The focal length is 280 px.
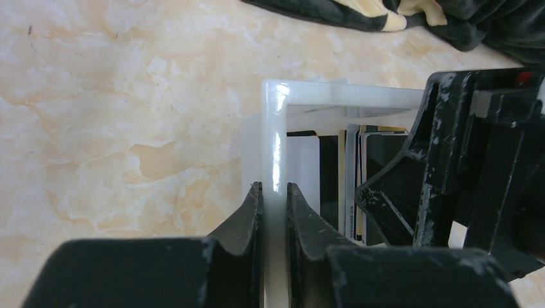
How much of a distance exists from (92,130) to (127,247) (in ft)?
0.648

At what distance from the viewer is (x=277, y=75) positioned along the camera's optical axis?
257 millimetres

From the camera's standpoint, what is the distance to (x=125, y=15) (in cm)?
22.8

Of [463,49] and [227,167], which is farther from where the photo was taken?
[463,49]

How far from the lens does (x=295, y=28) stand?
0.922 ft

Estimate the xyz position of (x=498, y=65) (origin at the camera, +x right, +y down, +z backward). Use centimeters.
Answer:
(30.1, -12.1, -37.4)

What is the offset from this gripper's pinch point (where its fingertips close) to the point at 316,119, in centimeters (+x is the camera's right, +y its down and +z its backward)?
(2.4, -4.0, -1.9)

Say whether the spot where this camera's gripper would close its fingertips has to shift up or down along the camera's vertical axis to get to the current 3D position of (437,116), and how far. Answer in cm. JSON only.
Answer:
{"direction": "up", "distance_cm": 3.5}

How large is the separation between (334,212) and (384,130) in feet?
0.228

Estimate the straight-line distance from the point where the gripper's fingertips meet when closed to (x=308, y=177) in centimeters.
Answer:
5.5

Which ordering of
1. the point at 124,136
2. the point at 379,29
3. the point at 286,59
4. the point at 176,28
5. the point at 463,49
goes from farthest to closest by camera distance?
1. the point at 463,49
2. the point at 379,29
3. the point at 286,59
4. the point at 176,28
5. the point at 124,136

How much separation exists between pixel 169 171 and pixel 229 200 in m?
0.049

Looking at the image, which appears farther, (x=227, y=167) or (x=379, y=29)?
(x=379, y=29)

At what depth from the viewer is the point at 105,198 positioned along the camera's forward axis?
185 mm

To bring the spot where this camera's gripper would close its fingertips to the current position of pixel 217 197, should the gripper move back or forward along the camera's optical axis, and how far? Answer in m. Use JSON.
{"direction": "forward", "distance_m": 0.058}

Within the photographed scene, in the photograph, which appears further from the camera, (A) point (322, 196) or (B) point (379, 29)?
(B) point (379, 29)

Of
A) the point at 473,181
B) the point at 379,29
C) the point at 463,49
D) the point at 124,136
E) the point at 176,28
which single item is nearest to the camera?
the point at 473,181

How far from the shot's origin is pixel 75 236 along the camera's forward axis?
0.173 m

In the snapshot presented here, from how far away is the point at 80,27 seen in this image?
0.701 ft

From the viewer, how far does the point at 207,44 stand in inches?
9.61

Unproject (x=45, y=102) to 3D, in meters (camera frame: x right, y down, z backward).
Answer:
(-0.161, -0.036, -0.191)

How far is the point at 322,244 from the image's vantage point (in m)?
0.075

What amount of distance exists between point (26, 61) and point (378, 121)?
0.250 metres

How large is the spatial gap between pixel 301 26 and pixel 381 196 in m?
0.200

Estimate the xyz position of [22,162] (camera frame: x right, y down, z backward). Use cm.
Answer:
(-16.4, 0.6, -17.6)

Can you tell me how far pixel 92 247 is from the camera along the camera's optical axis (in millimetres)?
34

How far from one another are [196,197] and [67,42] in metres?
0.154
